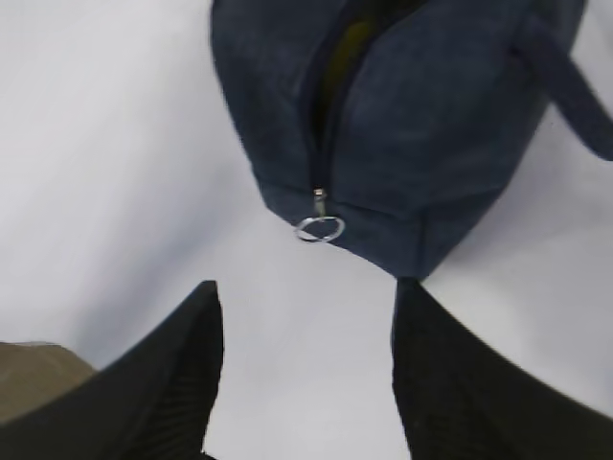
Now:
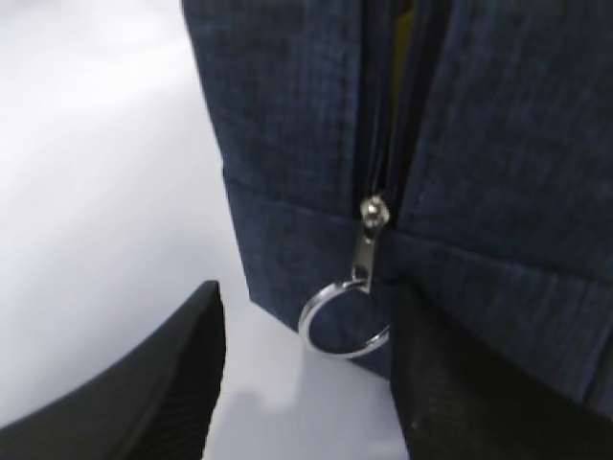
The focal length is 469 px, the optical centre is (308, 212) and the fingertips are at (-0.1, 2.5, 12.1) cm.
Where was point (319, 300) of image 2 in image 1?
[305, 220]
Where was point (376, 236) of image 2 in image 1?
[322, 201]
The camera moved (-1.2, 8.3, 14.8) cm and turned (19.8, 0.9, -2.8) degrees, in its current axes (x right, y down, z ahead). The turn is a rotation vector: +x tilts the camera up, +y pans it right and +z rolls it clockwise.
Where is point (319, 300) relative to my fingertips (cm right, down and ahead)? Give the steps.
Same point in image 1: (305, 220)
Lens distortion: small
Without the rotation = (305, 220) rotated by (-19.8, -0.9, 2.8) degrees = (292, 390)
Shift in y = 390 - 300 = 90 px
Pixels from centre = 390 - 212 = 178 px
Depth = (focal length · move down - pixels from centre · move ahead) / shift = (469 · 8.3 - 178 · 14.8) / 90 = (3892.7 - 2634.4) / 90 = 1258.3 / 90 = 14.0 cm
Right of the camera = (x - centre x) · depth / focal length = (319 - 308) · 14.0 / 469 = 0.3 cm
Down from the camera = (y - centre y) · depth / focal length = (300 - 212) · 14.0 / 469 = 2.6 cm
Offset = (right, down, depth) - fingertips = (0.3, 2.6, 14.0) - (-0.1, 2.5, 12.1) = (0.4, 0.1, 1.9) cm
Between the fingers? no
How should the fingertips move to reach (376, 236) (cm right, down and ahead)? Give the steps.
Same point in image 1: (322, 201)
Lens distortion: small
Without the rotation = (322, 201) rotated by (-19.8, -0.9, 2.8) degrees = (312, 369)
Shift in y = 369 - 236 = 133 px
Pixels from centre = 369 - 212 = 157 px
Depth = (focal length · move down - pixels from centre · move ahead) / shift = (469 · 8.3 - 157 · 14.8) / 133 = (3892.7 - 2323.6) / 133 = 1569.1 / 133 = 11.8 cm
Right of the camera = (x - centre x) · depth / focal length = (376 - 308) · 11.8 / 469 = 1.7 cm
Down from the camera = (y - centre y) · depth / focal length = (236 - 212) · 11.8 / 469 = 0.6 cm
Offset = (right, down, depth) - fingertips = (1.7, 0.6, 11.8) - (-0.1, 2.5, 12.1) = (1.8, -1.9, -0.3) cm
Between the fingers? no
